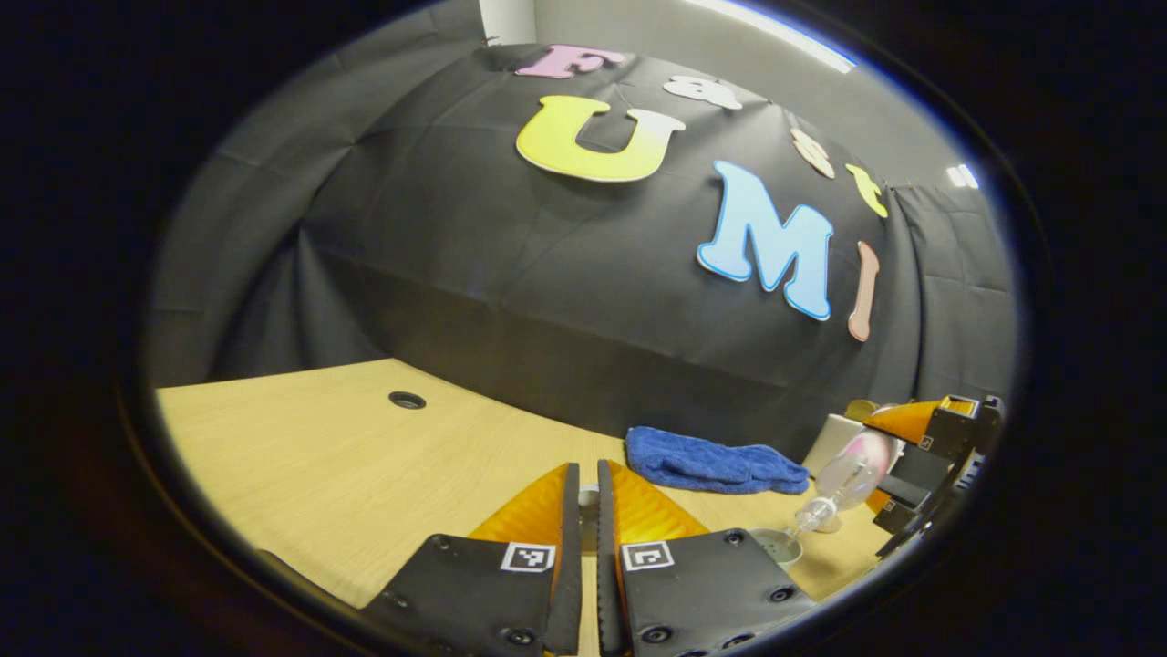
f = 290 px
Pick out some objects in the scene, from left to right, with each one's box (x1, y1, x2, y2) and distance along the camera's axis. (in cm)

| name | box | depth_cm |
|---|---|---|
| yellow letter U | [516, 96, 685, 182] | 47.8 |
| blue towel | [626, 426, 810, 495] | 37.0 |
| blue letter M | [697, 161, 833, 320] | 50.6 |

